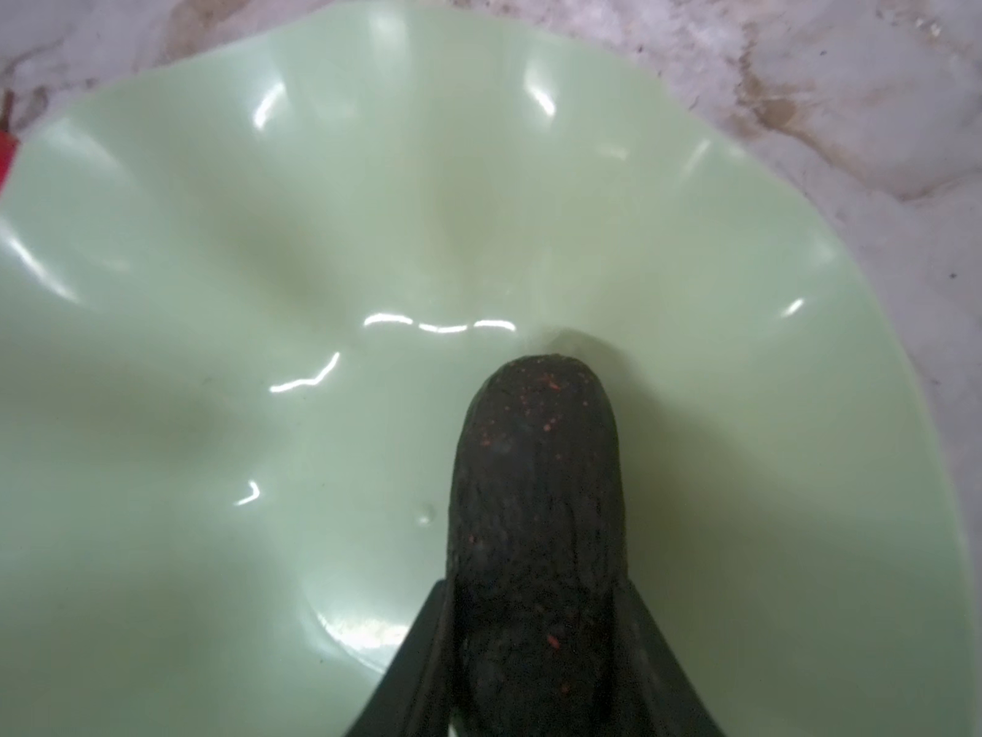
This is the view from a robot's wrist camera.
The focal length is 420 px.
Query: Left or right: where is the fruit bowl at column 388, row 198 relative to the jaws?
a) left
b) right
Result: a)
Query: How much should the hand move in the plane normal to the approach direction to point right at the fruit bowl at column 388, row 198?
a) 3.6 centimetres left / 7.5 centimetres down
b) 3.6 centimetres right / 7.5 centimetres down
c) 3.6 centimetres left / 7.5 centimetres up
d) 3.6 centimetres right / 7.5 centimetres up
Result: c)
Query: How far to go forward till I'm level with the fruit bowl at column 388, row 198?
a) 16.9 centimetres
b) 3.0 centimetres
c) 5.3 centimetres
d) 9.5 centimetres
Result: c)
